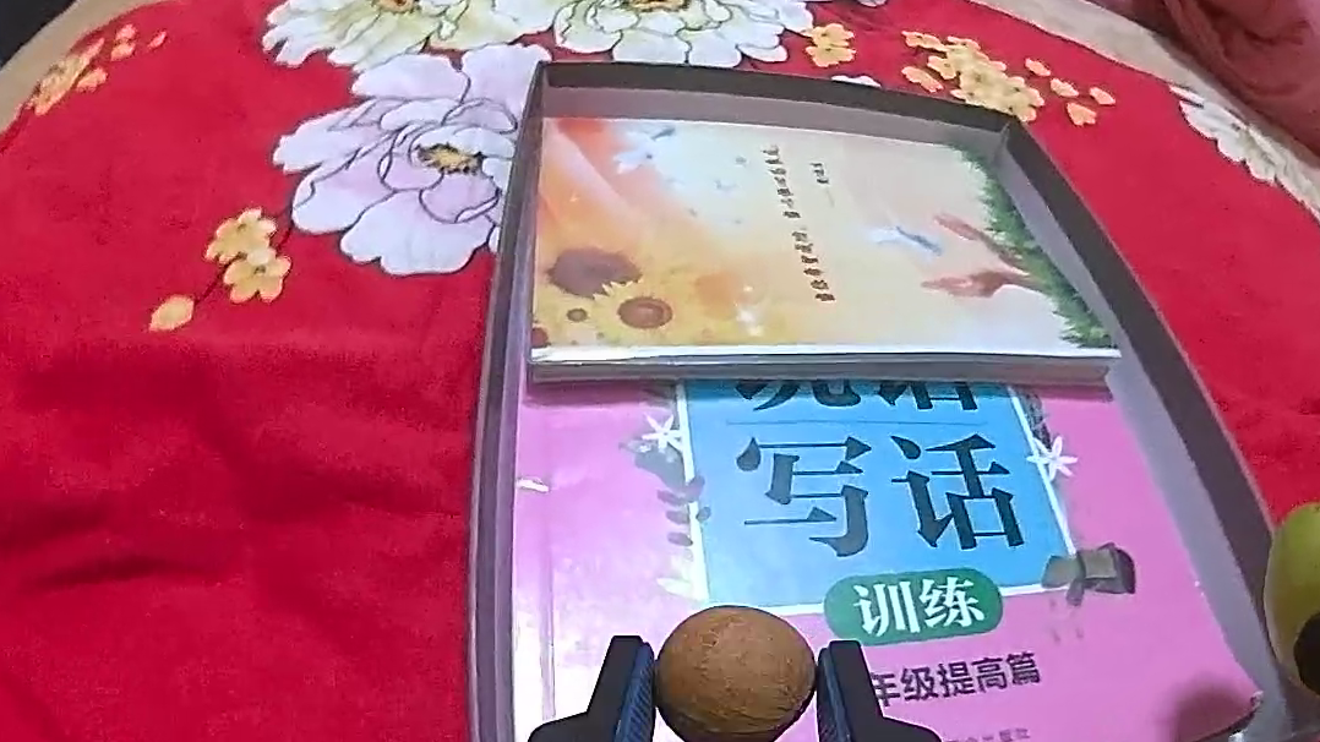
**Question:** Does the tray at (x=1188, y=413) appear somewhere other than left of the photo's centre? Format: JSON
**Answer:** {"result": "yes"}

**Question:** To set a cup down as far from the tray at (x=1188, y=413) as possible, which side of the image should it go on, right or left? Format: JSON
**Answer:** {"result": "left"}

